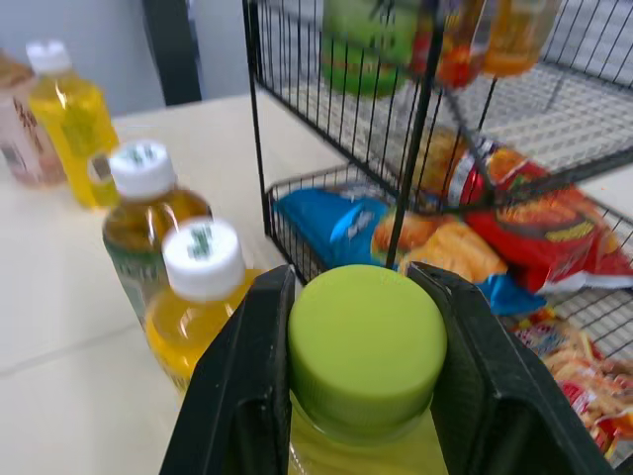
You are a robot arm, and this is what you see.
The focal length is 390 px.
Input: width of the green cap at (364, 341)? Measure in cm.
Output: approximately 2.8 cm
